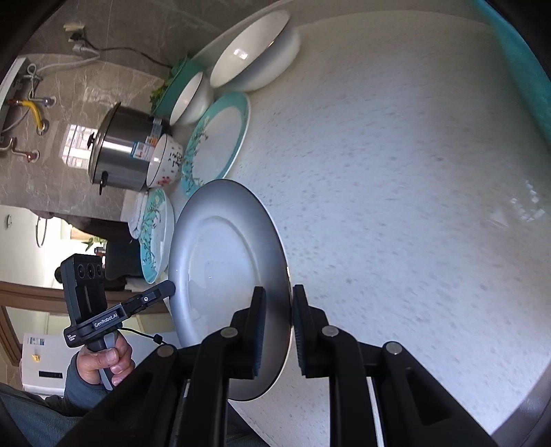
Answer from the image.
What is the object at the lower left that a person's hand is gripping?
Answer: It is a black hand-held device with a handle and a metallic front part.
Estimate how far the steel pot at (120, 151) lies from the point at (289, 256) in the physical scene. Report lengths in centimetres.
Answer: The distance is about 49 cm.
What distance is the point at (179, 228) from the camera at? Report lengths in centimetres.
Answer: Roughly 20 cm.
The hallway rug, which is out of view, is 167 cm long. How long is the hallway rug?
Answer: 167 cm
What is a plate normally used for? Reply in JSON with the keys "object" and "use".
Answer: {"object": "plate", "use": "serving and eating food"}
In this picture, how far from the camera is the point at (280, 171)? Report lengths in centimetres.
Answer: That's 20 cm.
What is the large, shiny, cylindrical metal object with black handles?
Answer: It is a cooking pot.
Range to the steel pot at (120, 151)? Report lengths in centimetres.
Answer: 38 cm.
